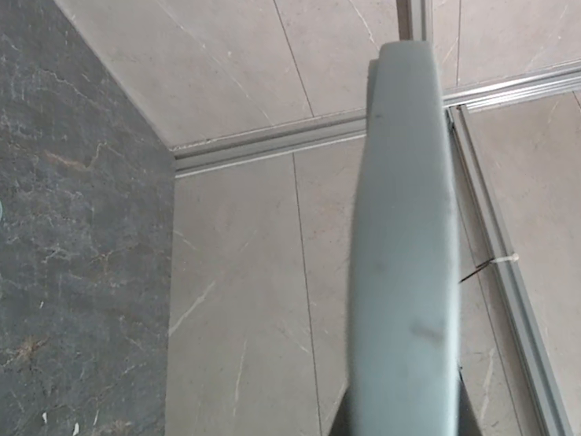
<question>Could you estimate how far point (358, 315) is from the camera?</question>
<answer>roughly 6.5 centimeters</answer>
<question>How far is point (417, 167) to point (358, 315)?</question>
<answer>roughly 1.9 centimeters</answer>
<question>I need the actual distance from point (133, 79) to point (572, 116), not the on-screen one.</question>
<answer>roughly 69.4 centimeters</answer>
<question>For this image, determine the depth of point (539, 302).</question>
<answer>roughly 72.4 centimeters</answer>
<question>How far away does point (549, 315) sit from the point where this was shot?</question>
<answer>roughly 71.5 centimeters</answer>
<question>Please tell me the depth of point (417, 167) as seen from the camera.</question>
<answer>roughly 6.8 centimeters</answer>
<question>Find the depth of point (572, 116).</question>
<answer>roughly 81.5 centimeters</answer>
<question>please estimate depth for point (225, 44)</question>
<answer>roughly 73.7 centimeters</answer>
